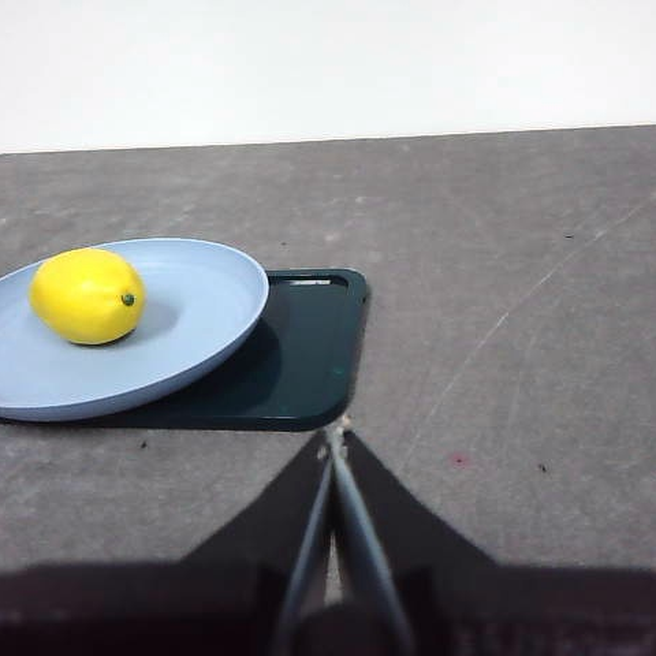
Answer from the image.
Q1. Give the yellow lemon's coordinates in the camera frame, in centimetres, with axes x forward, y right, z up.
A1. (34.9, -13.9, 1.8)

